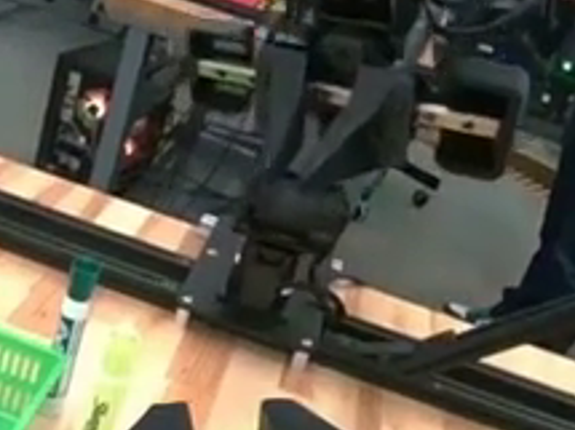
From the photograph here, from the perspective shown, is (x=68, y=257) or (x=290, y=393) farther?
(x=68, y=257)

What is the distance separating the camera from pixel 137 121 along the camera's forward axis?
2.254 m

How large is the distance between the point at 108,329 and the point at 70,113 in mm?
1969

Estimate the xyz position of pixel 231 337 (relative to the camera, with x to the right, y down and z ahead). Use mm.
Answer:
(-50, 106, 742)

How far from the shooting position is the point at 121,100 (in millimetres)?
2031

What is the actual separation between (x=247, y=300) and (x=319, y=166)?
32.1 centimetres

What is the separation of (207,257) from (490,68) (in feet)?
1.323

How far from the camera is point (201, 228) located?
900 mm

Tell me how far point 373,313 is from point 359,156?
1.352ft

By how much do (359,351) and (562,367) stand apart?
0.252 m

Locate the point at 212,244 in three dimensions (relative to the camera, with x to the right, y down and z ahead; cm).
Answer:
(-7.4, 2.9, 82.7)

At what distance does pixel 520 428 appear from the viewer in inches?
29.70

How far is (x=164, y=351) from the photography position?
68.9 cm

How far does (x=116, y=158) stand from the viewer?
6.914ft

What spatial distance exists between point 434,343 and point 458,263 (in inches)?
96.65

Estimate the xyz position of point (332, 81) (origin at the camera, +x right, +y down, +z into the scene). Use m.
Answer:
(0.022, -0.072, 0.494)

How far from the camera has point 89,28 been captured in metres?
4.626

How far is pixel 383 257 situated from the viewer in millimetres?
2995

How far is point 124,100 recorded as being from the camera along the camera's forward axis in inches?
79.99
